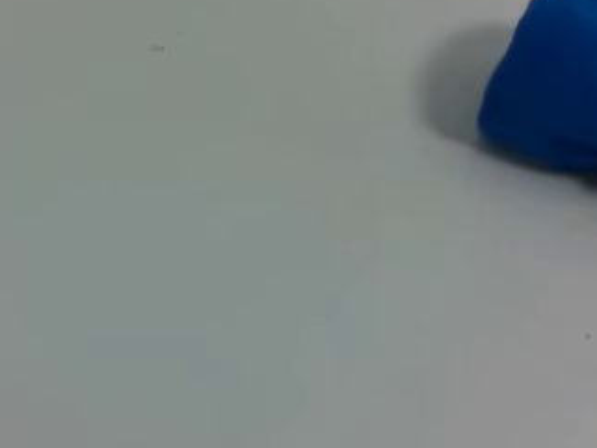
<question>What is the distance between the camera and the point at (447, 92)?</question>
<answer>It's 0.479 meters away.</answer>
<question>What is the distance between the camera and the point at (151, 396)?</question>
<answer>It's 0.383 meters away.</answer>
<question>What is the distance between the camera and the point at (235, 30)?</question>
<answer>It's 0.503 meters away.</answer>
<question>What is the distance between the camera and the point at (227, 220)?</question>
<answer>It's 0.433 meters away.</answer>
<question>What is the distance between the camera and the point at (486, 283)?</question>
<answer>It's 0.417 meters away.</answer>
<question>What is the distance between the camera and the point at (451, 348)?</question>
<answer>It's 0.398 meters away.</answer>
